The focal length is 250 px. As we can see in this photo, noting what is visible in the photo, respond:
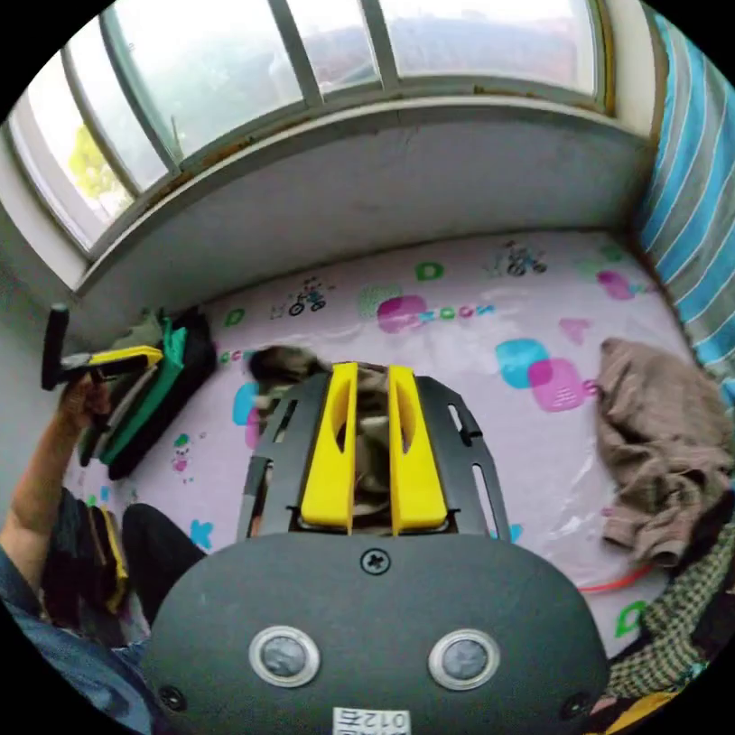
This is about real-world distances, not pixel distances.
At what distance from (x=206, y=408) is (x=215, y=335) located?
0.28 metres

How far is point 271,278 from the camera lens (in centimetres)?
85.3

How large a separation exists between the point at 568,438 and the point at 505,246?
1.922 ft

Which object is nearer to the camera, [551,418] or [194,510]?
[551,418]

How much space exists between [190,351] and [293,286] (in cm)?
38.6

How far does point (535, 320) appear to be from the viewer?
0.52 meters

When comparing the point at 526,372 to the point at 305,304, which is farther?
the point at 305,304

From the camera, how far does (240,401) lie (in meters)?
0.61

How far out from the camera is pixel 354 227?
69.2 centimetres

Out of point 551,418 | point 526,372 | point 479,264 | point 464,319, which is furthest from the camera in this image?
point 479,264

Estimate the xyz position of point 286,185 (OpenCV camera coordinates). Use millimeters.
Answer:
(-220, -480, 550)

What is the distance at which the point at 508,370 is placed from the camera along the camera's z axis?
477mm

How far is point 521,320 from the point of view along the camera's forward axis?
1.729 feet

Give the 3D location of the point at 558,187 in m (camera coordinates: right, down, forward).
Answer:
(0.580, -0.549, 0.512)

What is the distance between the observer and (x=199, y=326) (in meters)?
0.74

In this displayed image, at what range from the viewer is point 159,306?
2.839 ft

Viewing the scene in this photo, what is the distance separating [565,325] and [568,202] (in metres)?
0.47

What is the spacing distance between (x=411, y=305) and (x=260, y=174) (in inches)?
20.96

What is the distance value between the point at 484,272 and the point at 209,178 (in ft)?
2.62

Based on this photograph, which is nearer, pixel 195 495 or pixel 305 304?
pixel 195 495

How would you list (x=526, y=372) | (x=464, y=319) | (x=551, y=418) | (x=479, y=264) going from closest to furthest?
(x=551, y=418) < (x=526, y=372) < (x=464, y=319) < (x=479, y=264)

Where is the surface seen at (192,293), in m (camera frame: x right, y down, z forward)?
(-0.711, -0.292, 0.859)

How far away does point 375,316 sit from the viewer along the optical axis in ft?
2.09
